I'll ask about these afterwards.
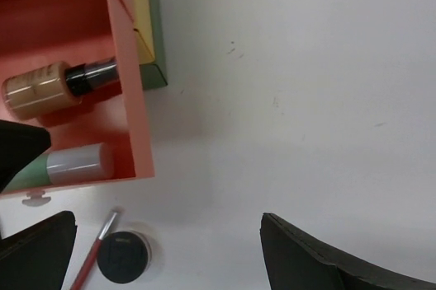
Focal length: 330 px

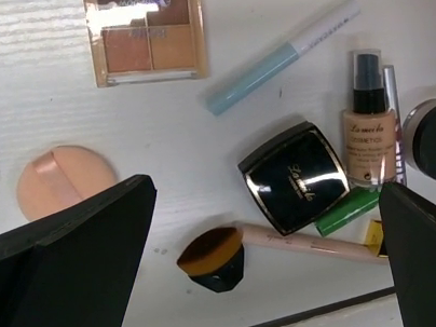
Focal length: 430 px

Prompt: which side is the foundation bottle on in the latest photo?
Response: Right

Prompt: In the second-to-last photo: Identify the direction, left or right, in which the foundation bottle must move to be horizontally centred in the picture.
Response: Right

